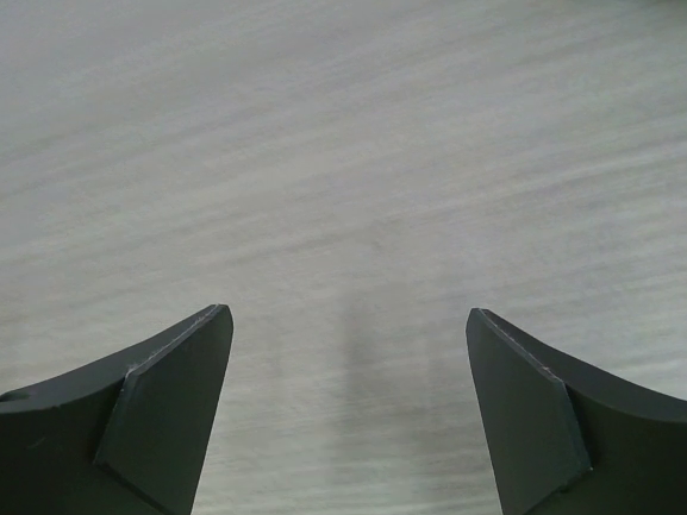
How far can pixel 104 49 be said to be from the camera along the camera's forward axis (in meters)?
0.424

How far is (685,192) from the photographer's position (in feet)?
0.747

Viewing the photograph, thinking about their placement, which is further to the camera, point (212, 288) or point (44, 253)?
point (44, 253)

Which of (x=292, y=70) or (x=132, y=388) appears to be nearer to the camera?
(x=132, y=388)

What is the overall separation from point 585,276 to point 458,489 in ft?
0.397

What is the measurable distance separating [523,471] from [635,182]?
0.642 feet

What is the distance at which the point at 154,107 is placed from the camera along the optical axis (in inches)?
14.77

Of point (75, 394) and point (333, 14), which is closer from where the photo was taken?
point (75, 394)

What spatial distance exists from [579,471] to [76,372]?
0.095 metres

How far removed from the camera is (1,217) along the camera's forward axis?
0.389m

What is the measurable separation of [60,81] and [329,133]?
28.6 centimetres

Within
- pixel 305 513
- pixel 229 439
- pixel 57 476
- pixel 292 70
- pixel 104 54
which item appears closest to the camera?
pixel 57 476

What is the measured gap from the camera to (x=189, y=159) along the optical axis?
34.3 centimetres

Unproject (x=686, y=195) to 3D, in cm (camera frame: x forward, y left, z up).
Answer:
(22.7, -17.1, 3.1)

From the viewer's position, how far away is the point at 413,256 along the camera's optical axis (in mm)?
262

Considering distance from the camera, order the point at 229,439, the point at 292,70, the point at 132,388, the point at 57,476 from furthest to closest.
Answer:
the point at 292,70
the point at 229,439
the point at 132,388
the point at 57,476

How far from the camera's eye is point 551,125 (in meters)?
0.262

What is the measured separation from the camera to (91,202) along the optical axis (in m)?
0.361

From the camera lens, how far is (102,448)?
78 millimetres

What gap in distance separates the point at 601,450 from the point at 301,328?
8.26 inches

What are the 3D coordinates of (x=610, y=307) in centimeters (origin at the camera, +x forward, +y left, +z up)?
(22.1, -12.9, -2.4)

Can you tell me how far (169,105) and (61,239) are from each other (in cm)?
13.3

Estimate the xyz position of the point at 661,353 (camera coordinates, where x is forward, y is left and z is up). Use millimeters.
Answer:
(208, -146, -44)
